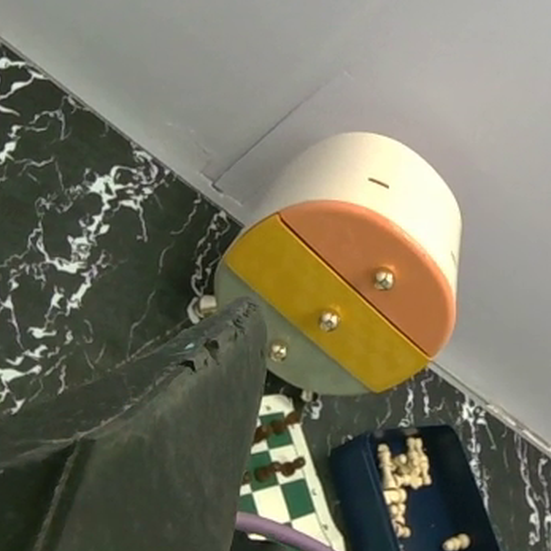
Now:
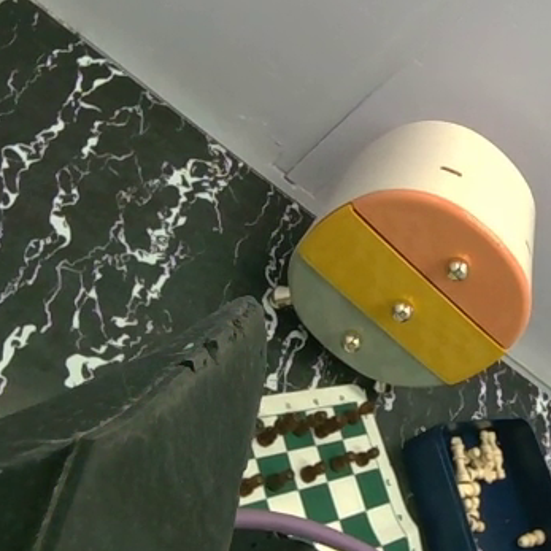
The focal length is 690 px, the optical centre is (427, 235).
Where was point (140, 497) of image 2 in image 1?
on the gripper
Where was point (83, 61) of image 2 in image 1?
[1, 63]
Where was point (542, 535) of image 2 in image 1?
[466, 539]
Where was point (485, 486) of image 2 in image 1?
[411, 492]
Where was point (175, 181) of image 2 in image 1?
[98, 188]
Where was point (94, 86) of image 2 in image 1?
[12, 89]
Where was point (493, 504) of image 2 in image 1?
[418, 509]
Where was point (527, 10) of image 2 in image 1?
[455, 27]
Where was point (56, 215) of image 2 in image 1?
out of view
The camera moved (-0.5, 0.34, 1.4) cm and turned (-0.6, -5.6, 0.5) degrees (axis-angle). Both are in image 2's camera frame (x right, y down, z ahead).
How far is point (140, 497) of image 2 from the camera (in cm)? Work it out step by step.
Same point in image 1: it moves with the camera, so can't triangulate
Depth ≈ 8.5 cm
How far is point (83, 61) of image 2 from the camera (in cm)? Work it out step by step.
Same point in image 1: (1, 63)
Lens distortion: too large to triangulate
Depth ≈ 73.1 cm
